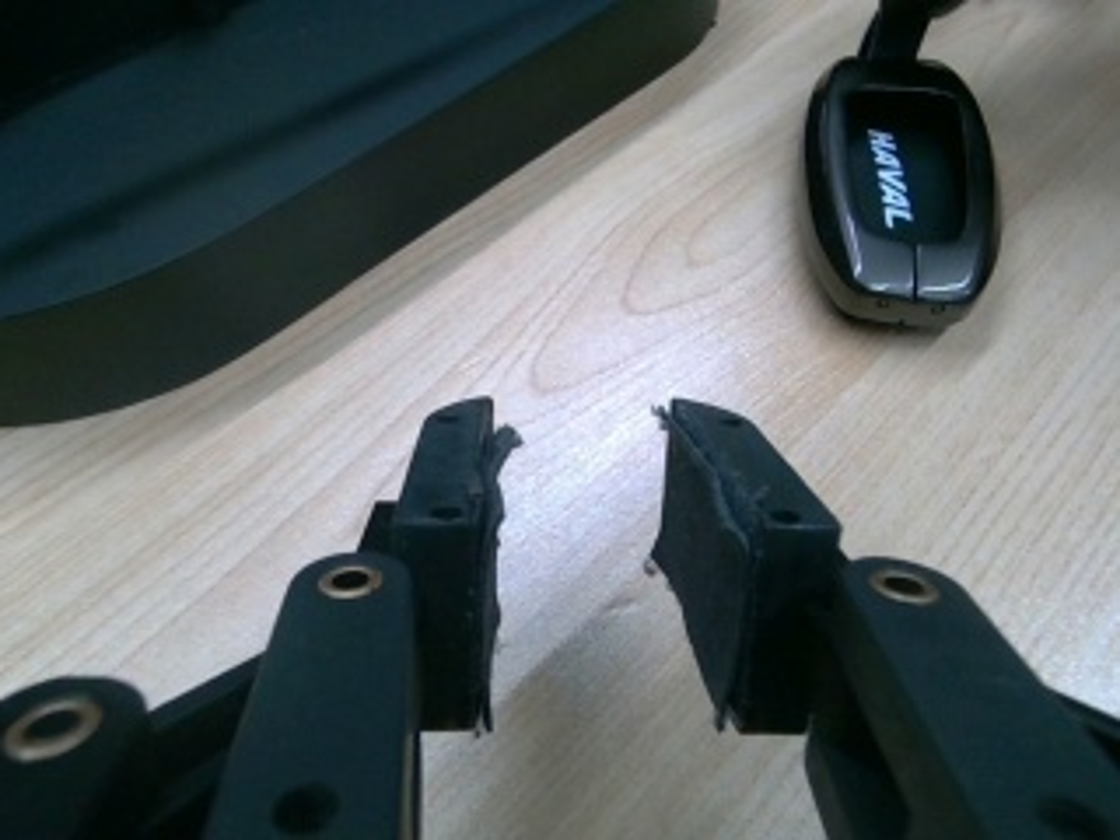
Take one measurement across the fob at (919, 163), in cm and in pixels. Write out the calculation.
True size ≈ 3.7 cm
Edge pixels: (808, 173), (989, 157)
Size in pixels = sqrt((989 - 808)^2 + (173 - 157)^2) = 182 px
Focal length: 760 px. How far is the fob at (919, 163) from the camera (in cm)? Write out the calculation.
Depth = focal length * true size / size in pixels = 760 * 3.7 / 182 = 15.5 cm
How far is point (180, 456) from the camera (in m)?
0.15
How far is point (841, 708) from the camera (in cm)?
6.9
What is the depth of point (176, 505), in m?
0.15
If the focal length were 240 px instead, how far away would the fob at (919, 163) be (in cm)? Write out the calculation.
Depth = focal length * true size / size in pixels = 240 * 3.7 / 182 = 4.9 cm
